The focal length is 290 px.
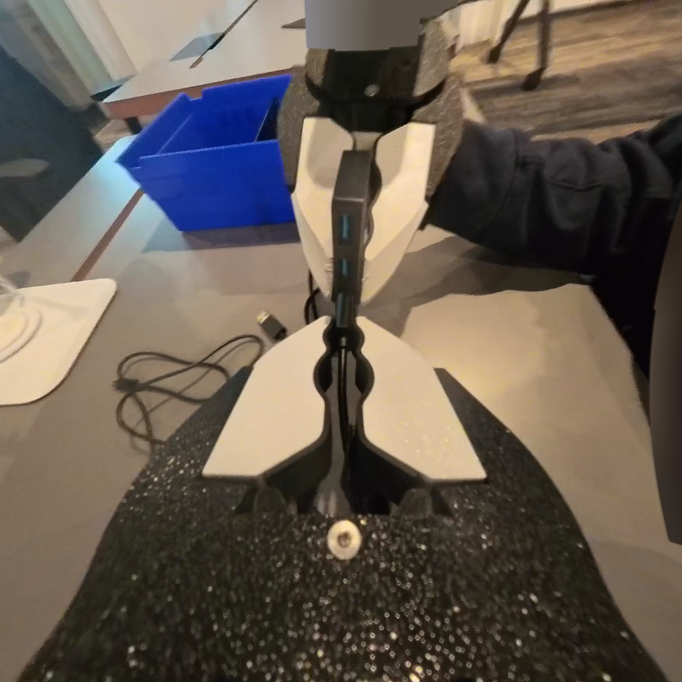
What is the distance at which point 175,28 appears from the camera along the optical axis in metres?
2.909

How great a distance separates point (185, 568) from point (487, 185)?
0.292 meters

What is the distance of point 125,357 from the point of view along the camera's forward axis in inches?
11.73

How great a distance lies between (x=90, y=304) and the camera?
0.346m

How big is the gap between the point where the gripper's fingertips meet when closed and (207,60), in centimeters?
94.2

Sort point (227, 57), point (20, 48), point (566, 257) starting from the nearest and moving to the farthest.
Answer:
point (566, 257) → point (227, 57) → point (20, 48)

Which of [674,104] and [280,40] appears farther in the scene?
[674,104]

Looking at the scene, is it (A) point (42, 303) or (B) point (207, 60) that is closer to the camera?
(A) point (42, 303)

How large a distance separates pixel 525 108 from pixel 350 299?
2730 millimetres

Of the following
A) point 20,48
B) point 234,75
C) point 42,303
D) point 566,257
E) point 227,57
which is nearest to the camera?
point 566,257

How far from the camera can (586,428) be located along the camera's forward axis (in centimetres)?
20.2

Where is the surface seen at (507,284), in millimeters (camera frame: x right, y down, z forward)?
(164, -56, 282)

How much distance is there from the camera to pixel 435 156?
137mm

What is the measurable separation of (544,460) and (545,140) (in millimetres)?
254

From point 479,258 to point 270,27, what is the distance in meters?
1.027

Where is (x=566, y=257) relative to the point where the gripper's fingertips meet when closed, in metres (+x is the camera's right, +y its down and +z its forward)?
(0.206, -0.068, 0.119)

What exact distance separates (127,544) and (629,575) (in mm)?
245

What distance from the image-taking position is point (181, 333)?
1.004 feet

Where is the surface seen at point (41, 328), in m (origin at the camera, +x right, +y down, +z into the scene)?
(-0.351, -0.014, 0.335)

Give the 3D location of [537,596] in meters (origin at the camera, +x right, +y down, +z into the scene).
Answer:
(0.030, 0.039, 0.043)

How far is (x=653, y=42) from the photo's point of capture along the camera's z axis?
2.242m

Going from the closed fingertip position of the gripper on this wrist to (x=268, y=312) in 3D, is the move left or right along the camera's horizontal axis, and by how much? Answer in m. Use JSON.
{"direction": "left", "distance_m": 0.078}

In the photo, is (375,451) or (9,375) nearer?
(375,451)

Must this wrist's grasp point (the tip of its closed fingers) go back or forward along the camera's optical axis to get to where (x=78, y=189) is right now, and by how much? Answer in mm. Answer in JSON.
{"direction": "forward", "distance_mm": 402}

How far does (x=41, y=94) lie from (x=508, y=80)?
9.569 feet

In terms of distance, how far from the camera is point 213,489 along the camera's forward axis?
0.061 metres

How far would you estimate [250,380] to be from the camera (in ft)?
0.295
